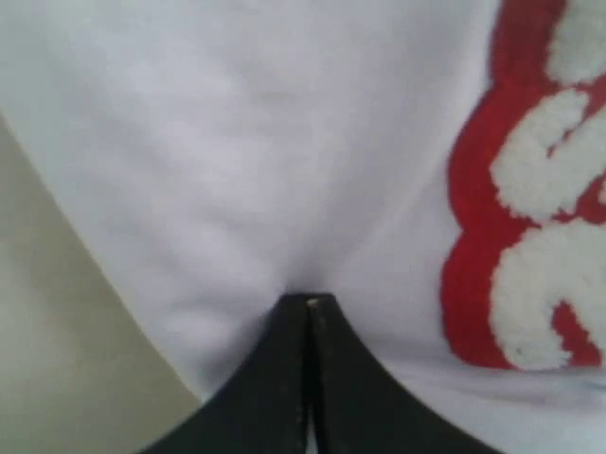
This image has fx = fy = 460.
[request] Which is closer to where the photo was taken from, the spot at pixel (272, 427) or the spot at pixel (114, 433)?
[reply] spot at pixel (272, 427)
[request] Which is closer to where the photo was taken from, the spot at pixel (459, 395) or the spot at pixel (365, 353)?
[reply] spot at pixel (365, 353)
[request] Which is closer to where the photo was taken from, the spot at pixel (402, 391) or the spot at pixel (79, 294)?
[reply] spot at pixel (402, 391)
